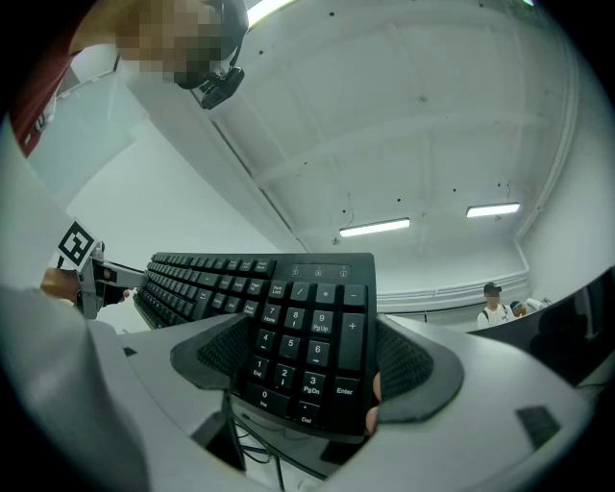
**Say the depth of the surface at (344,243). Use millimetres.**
3600 mm

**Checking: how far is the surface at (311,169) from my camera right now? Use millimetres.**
2315 mm

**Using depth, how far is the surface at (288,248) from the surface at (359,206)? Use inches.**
71.0 in

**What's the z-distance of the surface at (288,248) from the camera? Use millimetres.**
3327 mm

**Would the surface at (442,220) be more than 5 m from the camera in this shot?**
No

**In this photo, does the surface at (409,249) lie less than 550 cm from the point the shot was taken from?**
Yes

